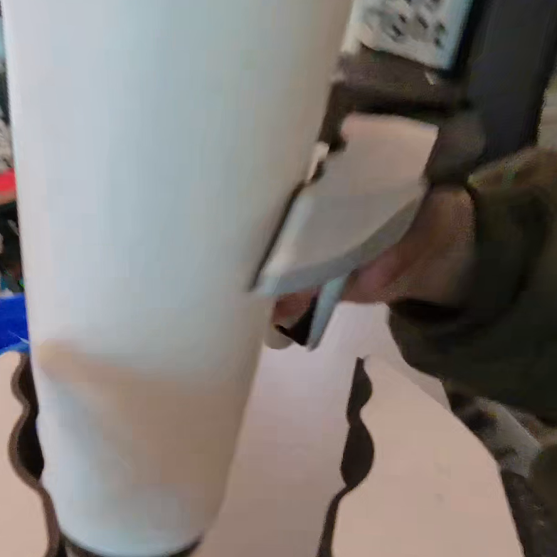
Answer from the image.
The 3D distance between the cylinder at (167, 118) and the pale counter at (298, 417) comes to 36.7 cm.
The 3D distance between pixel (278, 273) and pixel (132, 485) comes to 7.4 cm.
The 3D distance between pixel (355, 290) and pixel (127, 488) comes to 13.0 cm.
